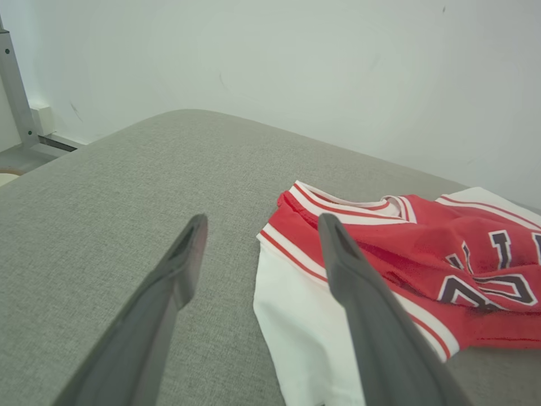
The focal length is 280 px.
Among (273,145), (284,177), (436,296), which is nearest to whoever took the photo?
(436,296)

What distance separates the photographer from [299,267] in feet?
0.70

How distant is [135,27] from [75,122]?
1.188ft

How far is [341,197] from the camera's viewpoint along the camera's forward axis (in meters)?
0.31

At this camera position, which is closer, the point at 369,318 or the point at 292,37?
the point at 369,318

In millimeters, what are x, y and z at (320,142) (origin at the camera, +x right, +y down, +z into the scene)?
(86, -102, 471)

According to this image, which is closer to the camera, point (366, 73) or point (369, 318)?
point (369, 318)

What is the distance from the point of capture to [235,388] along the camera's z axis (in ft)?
0.52

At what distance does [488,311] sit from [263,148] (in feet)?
1.01

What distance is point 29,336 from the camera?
157 millimetres

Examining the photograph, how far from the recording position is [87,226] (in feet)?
0.74

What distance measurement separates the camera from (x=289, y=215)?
24.9cm

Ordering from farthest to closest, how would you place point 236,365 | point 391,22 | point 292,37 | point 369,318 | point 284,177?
1. point 292,37
2. point 391,22
3. point 284,177
4. point 236,365
5. point 369,318

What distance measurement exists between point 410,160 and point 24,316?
0.69 meters

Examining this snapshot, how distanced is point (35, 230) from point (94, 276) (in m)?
0.08

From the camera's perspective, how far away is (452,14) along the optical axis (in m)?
0.49

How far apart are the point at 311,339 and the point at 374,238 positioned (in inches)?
3.47

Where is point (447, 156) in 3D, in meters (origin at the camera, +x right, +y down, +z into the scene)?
(0.386, -0.101, 0.605)

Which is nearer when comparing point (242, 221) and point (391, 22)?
point (242, 221)

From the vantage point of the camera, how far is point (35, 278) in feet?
0.60

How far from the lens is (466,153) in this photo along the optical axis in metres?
0.59

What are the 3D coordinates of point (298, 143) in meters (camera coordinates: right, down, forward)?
(0.046, -0.097, 0.451)

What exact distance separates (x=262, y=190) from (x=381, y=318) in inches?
9.33
